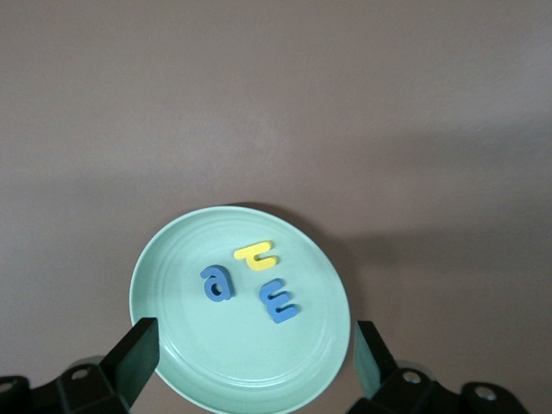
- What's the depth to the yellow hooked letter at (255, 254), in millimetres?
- 293 mm
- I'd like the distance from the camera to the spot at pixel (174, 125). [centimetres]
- 29.7 cm
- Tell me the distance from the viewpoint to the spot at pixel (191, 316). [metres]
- 0.324 m
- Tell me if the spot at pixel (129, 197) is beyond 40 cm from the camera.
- Nope
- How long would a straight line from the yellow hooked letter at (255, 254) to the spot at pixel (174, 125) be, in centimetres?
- 13.5 cm
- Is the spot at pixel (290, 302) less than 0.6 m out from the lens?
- Yep
